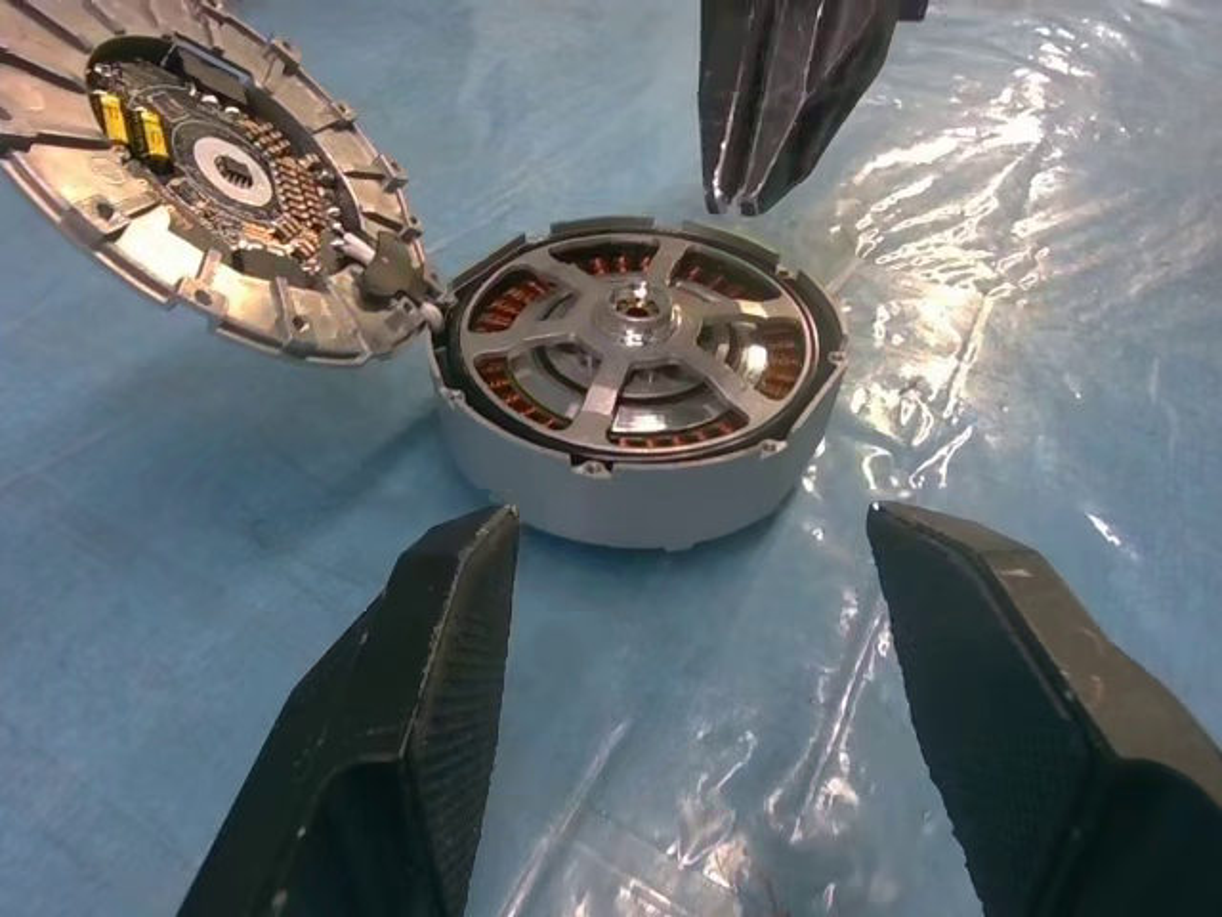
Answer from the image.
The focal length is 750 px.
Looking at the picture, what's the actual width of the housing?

I'd say 8.7 cm.

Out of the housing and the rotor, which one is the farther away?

The rotor sits farther back.

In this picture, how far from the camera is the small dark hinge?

Looks like 16.1 cm.

